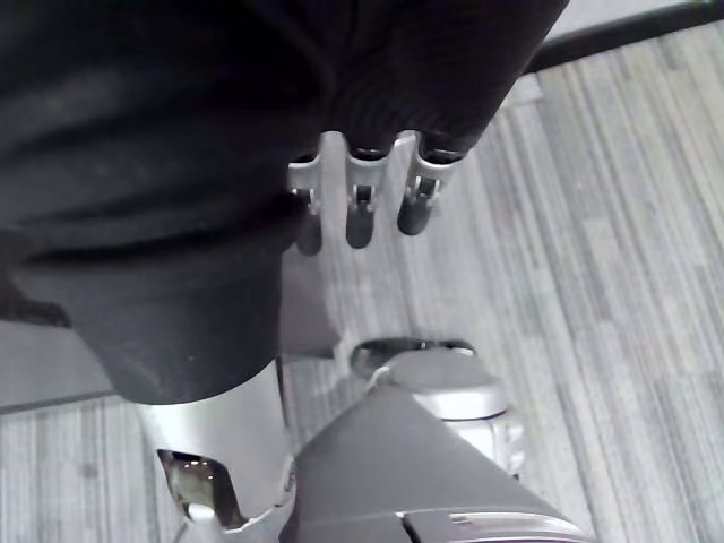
Between pixel [420, 395] and pixel [669, 458], which is at greater depth? pixel [669, 458]
Can you tell how much farther the camera is from pixel [25, 498] than from pixel [274, 398]? A rough figure will do. roughly 23 in
Say the depth of pixel [330, 304]. A rough figure will do. roughly 24 in
What's the distance from my viewpoint to pixel [500, 41]? A rough figure will do. roughly 3 in
Say how far pixel [25, 498] is from pixel [500, 41]. A rough figure will do. roughly 40 in
